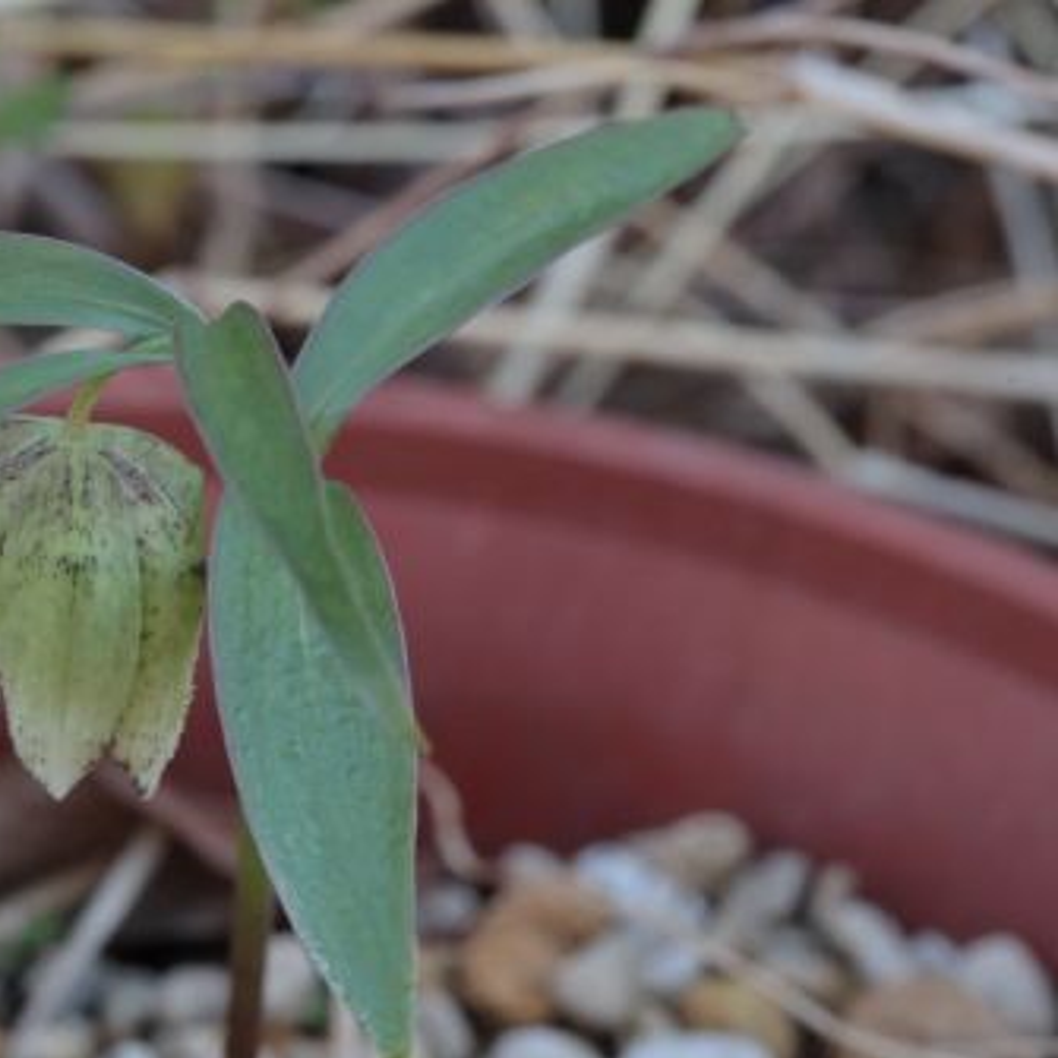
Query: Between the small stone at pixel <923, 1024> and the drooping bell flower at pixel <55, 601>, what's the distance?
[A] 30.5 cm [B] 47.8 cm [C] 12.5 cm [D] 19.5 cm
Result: C
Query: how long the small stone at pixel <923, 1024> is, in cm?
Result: 1.5 cm.
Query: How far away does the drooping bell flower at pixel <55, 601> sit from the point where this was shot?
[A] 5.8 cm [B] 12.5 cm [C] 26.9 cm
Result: C
